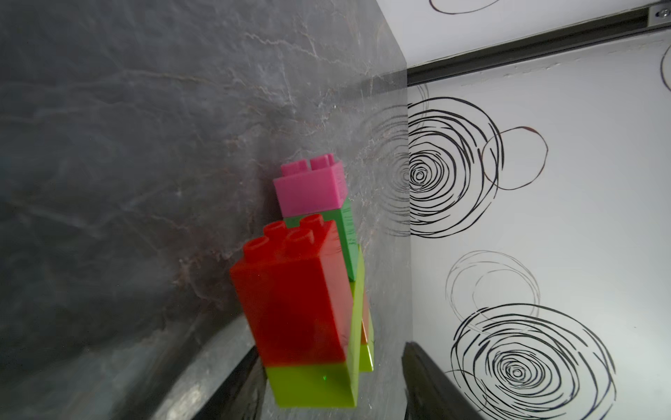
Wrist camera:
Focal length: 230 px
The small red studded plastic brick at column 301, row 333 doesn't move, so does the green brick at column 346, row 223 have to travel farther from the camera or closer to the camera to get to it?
Closer.
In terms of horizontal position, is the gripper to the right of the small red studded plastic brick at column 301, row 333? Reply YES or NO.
YES.
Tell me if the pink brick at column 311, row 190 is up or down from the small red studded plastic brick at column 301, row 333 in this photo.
Up.
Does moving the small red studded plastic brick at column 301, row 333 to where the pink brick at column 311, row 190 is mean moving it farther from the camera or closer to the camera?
Farther.
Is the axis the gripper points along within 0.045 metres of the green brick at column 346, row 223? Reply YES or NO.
YES.
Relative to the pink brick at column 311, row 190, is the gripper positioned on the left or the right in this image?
Right.
